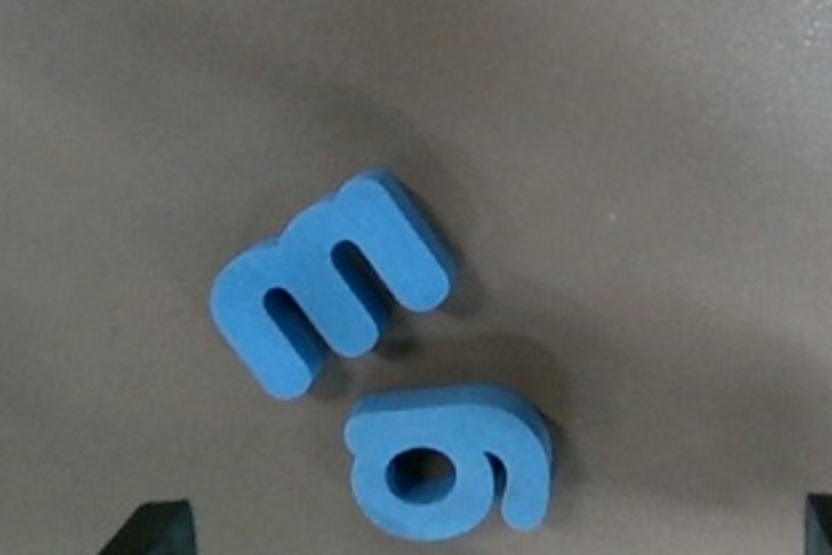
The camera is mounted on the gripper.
Side to side, the width of the small blue letter at <478, 428> is about 3 centimeters.
In camera coordinates, the small blue letter at <478, 428> has a depth of 17 centimeters.
